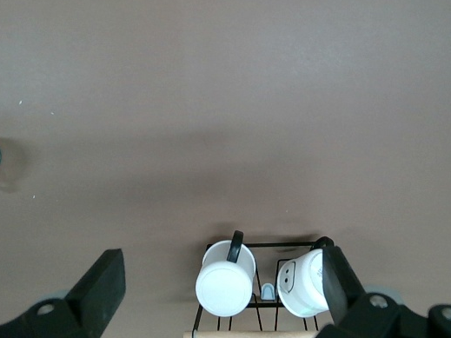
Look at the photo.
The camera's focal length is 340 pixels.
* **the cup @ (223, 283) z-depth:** 51.6 centimeters
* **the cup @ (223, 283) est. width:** 8.4 centimeters
